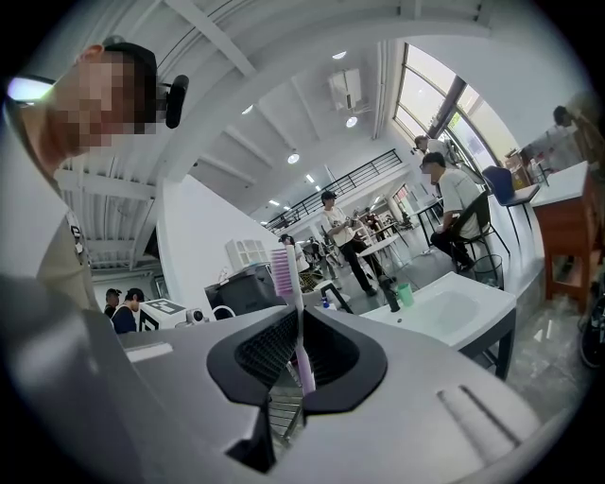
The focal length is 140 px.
**what depth is the spot at pixel column 236, row 217 at
Use metres. Answer in JSON.**
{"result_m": 3.57}

**Range to the spot at pixel column 245, row 289? Use metres. Answer in JSON.**
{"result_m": 1.28}

**How far into the scene is the spot at pixel column 300, row 107, counting from the camera? Use metres. Answer in JSON.**
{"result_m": 4.38}

